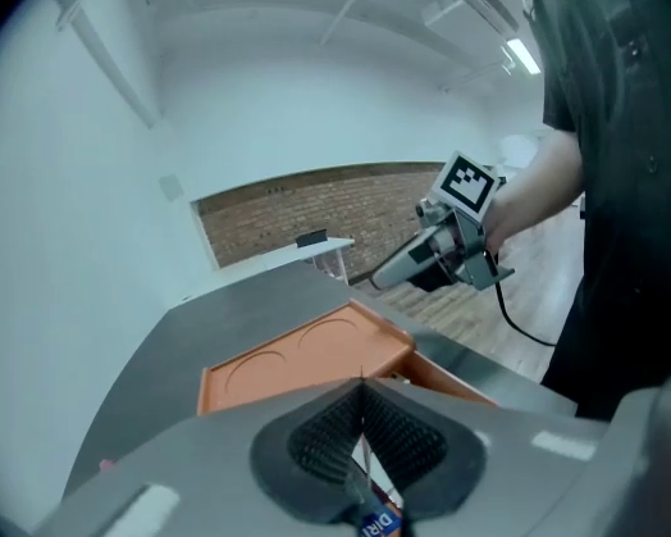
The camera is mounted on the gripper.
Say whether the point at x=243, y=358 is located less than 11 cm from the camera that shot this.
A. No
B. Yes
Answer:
A
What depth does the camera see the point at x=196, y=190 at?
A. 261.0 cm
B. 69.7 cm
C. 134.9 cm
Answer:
C
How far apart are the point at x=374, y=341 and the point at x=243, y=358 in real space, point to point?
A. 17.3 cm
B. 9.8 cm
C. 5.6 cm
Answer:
A
